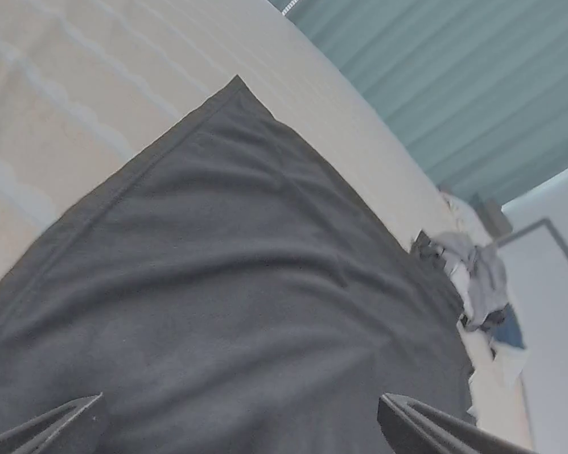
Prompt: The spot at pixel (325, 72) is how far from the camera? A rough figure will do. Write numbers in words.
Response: Eighty-five centimetres

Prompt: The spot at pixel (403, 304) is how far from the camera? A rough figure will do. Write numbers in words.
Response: Thirty-eight centimetres

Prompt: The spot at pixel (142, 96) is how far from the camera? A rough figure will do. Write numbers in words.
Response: Twenty-two centimetres

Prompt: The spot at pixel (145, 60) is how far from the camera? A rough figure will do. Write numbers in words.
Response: Twenty-five centimetres

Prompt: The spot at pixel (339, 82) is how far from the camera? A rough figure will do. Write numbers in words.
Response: Ninety-four centimetres

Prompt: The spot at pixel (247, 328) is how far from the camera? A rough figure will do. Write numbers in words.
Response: Eighteen centimetres

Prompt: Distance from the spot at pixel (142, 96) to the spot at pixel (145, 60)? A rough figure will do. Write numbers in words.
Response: Six centimetres

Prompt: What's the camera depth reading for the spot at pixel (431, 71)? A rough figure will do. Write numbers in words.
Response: One hundred forty-two centimetres

